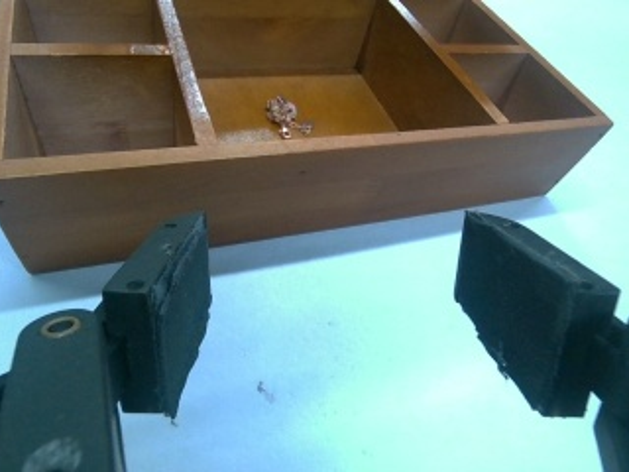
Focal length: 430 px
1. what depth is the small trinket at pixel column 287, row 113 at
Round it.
Around 9 inches
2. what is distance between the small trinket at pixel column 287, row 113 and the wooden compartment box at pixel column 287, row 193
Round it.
Around 3 inches
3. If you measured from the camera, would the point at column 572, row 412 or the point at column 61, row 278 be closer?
The point at column 572, row 412
